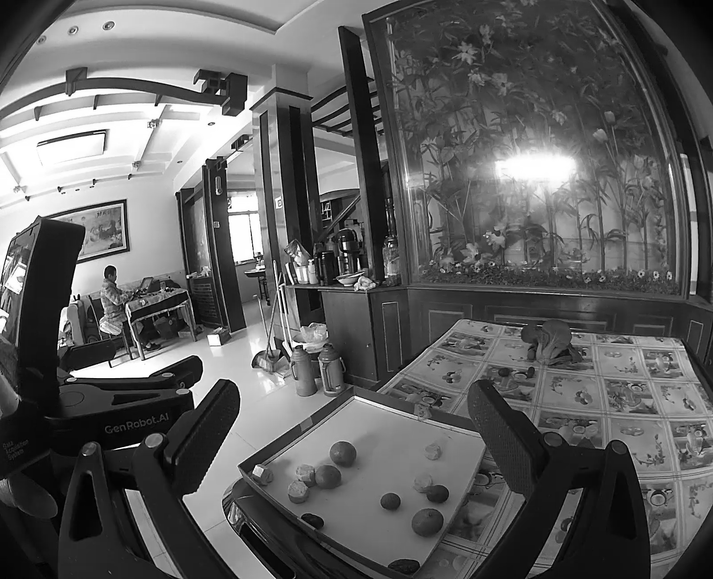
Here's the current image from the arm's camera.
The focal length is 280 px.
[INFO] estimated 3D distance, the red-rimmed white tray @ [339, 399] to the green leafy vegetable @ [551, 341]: 0.5 meters
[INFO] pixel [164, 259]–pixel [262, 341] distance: 2.8 meters
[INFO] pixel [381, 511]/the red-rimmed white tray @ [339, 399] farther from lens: The red-rimmed white tray @ [339, 399]
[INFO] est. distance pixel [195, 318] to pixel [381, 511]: 4.5 meters
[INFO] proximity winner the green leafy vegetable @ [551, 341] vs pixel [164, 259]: The green leafy vegetable @ [551, 341]
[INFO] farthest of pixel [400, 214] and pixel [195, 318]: Pixel [195, 318]
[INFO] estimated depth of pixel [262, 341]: 3.1 meters
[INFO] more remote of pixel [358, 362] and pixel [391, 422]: Pixel [358, 362]
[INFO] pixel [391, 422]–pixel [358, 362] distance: 1.5 meters
